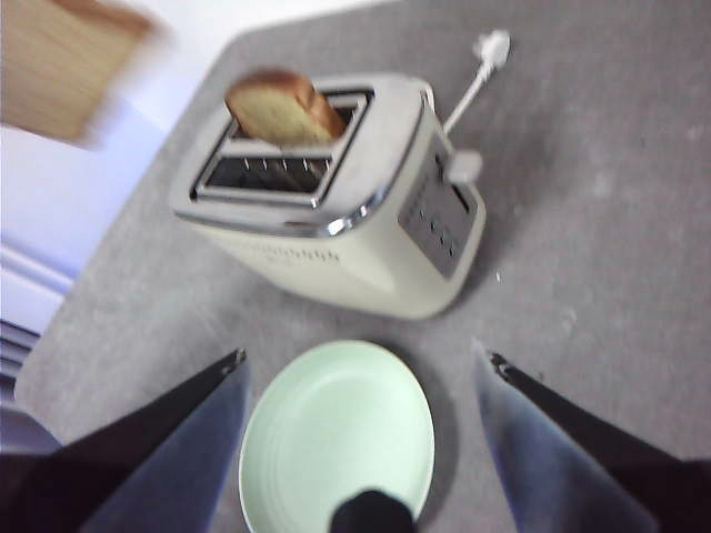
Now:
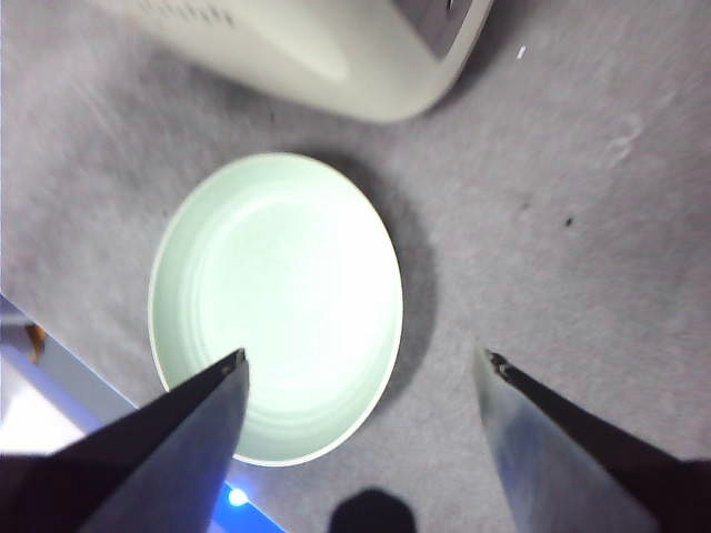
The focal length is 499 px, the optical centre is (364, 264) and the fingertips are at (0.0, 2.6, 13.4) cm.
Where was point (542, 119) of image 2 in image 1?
[516, 314]
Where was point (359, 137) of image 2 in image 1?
[398, 330]
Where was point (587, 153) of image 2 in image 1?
[546, 333]
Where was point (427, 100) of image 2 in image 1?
[442, 303]
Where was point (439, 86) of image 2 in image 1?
[448, 295]
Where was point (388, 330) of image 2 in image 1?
[424, 460]
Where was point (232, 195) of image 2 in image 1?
[309, 374]
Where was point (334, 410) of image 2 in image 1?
out of view
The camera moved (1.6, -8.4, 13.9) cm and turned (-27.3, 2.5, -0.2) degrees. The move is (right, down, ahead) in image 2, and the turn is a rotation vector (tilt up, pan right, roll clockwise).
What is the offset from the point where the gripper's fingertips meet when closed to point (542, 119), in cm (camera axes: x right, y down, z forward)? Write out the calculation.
Same point in image 1: (516, 314)
Lens distortion: small
With the camera's turn undone = (516, 314) rotated by (27.3, -2.5, 0.2) degrees = (502, 68)
Shift in y = 68 - 119 = -51 px
Pixels from centre = 68 - 264 = -196 px
Depth = (focal length · move down - pixels from centre · move ahead) / shift = (499 · (-8.4) - (-196) · 13.9) / (-51) = (-4191.6 - (-2724.4)) / (-51) = -1467.2 / (-51) = 28.8 cm
Right of the camera = (x - centre x) · depth / focal length = (542 - 364) · 28.8 / 499 = 10.3 cm
Down from the camera = (y - centre y) · depth / focal length = (119 - 264) · 28.8 / 499 = -8.4 cm
From the fingertips = (right, down, depth) - fingertips = (10.3, -8.4, 28.8) - (0.0, 2.6, 13.4) = (10.3, -11.0, 15.4) cm
Between the fingers? no
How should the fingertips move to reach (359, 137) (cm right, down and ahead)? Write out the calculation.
Same point in image 1: (398, 330)
Lens distortion: small
With the camera's turn undone = (398, 330) rotated by (27.3, -2.5, 0.2) degrees = (377, 85)
Shift in y = 85 - 137 = -52 px
Pixels from centre = 85 - 264 = -179 px
Depth = (focal length · move down - pixels from centre · move ahead) / shift = (499 · (-8.4) - (-179) · 13.9) / (-52) = (-4191.6 - (-2488.1)) / (-52) = -1703.5 / (-52) = 32.8 cm
Right of the camera = (x - centre x) · depth / focal length = (359 - 364) · 32.8 / 499 = -0.3 cm
Down from the camera = (y - centre y) · depth / focal length = (137 - 264) · 32.8 / 499 = -8.3 cm
From the fingertips = (right, down, depth) - fingertips = (-0.3, -8.3, 32.8) - (0.0, 2.6, 13.4) = (-0.3, -10.9, 19.4) cm
Between the fingers? no
